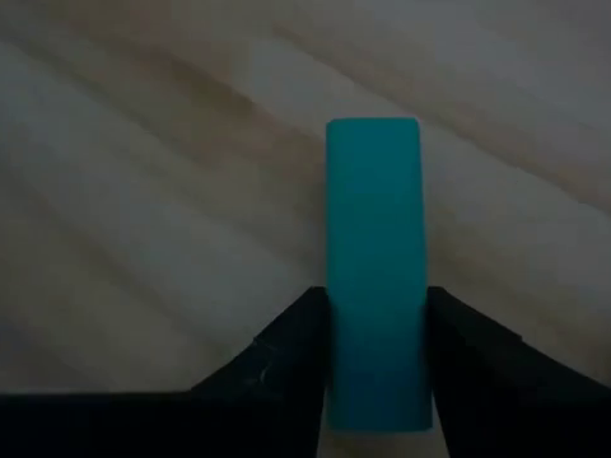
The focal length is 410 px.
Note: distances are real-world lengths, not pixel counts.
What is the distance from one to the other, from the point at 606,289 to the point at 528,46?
0.261ft

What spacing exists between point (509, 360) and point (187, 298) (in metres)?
0.092

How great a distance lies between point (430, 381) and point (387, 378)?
1.1 centimetres

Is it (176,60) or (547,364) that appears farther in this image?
(176,60)

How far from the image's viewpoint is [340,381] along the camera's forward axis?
0.089m

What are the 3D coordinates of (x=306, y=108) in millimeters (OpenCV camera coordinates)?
(0, -39, 133)

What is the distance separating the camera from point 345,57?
0.135 meters

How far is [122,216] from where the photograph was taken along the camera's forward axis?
0.134 meters

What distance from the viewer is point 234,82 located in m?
0.138

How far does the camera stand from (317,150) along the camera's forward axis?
13.0cm

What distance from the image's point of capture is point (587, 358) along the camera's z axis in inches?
4.25

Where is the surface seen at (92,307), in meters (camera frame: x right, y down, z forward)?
(-0.064, 0.024, 0.129)

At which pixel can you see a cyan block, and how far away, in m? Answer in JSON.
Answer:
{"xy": [373, 266], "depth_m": 0.092}

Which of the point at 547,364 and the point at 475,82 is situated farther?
the point at 475,82

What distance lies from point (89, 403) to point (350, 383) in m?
0.063

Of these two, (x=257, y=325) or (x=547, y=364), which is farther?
(x=257, y=325)

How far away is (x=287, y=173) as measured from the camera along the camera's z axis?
0.425ft

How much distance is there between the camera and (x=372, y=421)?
8.7 cm
